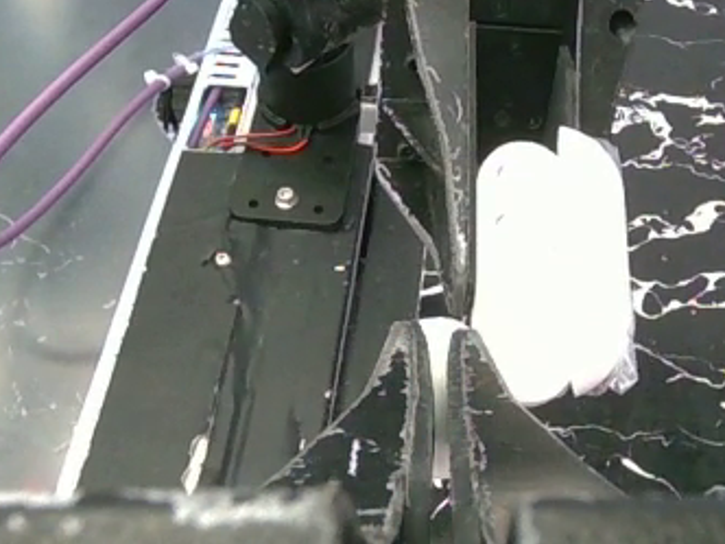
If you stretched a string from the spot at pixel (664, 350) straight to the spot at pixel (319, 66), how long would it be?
approx. 0.265 metres
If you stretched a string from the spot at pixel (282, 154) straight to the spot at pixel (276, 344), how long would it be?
approx. 0.132 metres
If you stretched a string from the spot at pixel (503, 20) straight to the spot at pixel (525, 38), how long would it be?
approx. 0.009 metres
